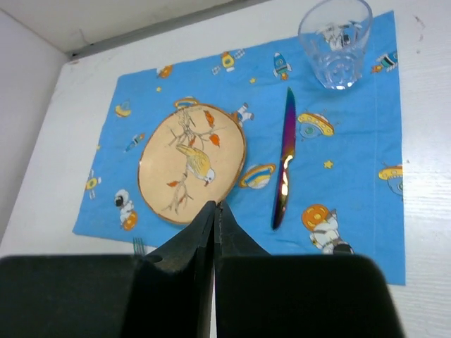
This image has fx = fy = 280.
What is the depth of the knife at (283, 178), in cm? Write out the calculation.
True size ≈ 19.4 cm
Edge pixels: (278, 227), (293, 96)
Size in the image = √((293 - 278)² + (227 - 96)²) = 132 px
Depth = focal length · true size / size in the image = 280 · 19.4 / 132 = 41.2 cm
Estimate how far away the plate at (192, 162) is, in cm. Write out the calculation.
True size ≈ 19.2 cm
Edge pixels: (156, 213), (226, 113)
Size in the image = √((226 - 156)² + (213 - 113)²) = 122 px
Depth = focal length · true size / size in the image = 280 · 19.2 / 122 = 44.1 cm
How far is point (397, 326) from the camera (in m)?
0.029
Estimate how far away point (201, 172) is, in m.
0.441
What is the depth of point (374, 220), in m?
0.321
